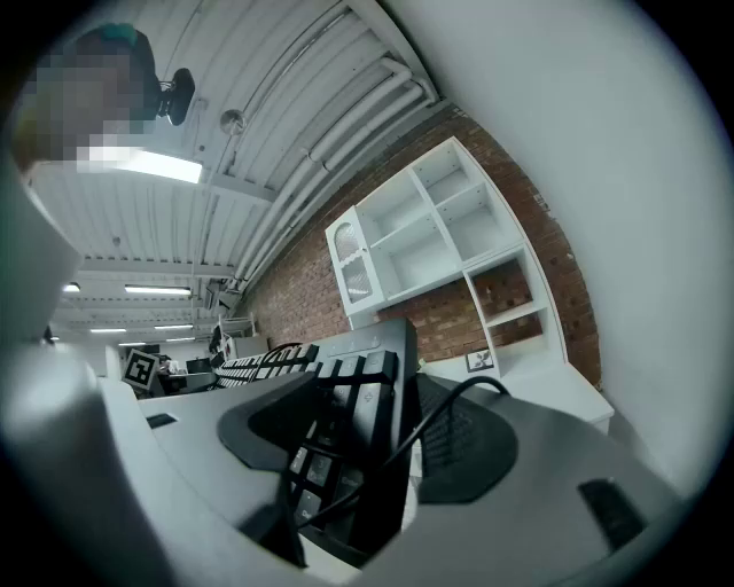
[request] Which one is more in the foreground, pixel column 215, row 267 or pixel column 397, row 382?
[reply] I'd say pixel column 397, row 382.
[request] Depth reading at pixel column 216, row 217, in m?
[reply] Depth: 1.63 m.
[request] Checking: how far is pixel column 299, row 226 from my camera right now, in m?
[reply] Estimated at 1.92 m.
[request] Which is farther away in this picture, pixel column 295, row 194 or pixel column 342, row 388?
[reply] Pixel column 295, row 194 is further.
